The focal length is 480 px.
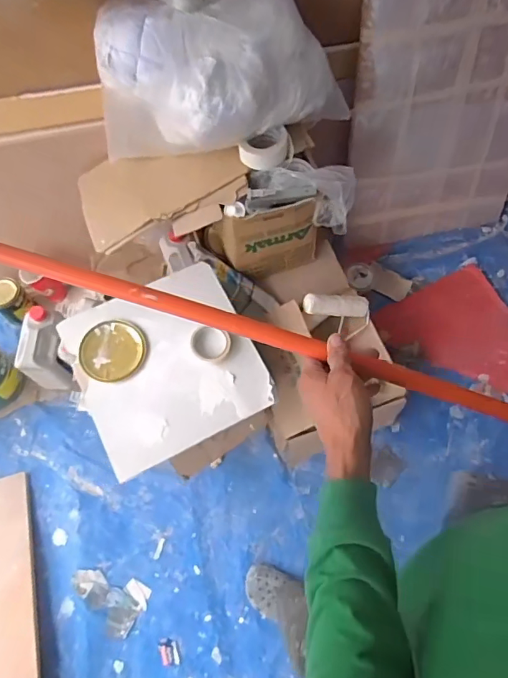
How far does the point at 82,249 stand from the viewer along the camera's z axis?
1534mm

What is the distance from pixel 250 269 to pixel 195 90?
0.511m

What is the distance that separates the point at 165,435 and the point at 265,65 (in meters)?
0.816

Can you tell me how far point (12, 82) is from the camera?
1134mm

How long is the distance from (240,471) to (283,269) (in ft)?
1.962

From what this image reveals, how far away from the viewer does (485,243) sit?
175.3cm

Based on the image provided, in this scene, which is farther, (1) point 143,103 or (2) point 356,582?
(1) point 143,103

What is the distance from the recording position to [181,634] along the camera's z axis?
124.5 centimetres

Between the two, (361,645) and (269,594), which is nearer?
(361,645)

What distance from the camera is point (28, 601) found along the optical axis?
1236mm

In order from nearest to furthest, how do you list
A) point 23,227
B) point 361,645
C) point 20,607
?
point 361,645 → point 20,607 → point 23,227

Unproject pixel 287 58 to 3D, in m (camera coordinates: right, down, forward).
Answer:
(0.072, -0.603, 1.025)

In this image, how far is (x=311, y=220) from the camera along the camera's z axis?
3.845 feet

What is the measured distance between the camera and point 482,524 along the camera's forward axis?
16.54 inches

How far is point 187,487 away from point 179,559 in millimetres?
186

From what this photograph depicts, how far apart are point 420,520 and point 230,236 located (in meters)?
0.949

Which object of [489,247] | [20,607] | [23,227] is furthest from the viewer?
[489,247]

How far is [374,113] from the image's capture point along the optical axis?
138.0 cm

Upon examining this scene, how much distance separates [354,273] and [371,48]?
61.1cm

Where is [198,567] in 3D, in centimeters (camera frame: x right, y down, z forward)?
(-15.0, 61.6, 130.6)

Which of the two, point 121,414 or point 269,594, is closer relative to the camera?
point 121,414

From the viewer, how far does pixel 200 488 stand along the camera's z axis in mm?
1380

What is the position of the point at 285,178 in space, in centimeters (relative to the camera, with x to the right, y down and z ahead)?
(7.3, -36.7, 109.4)
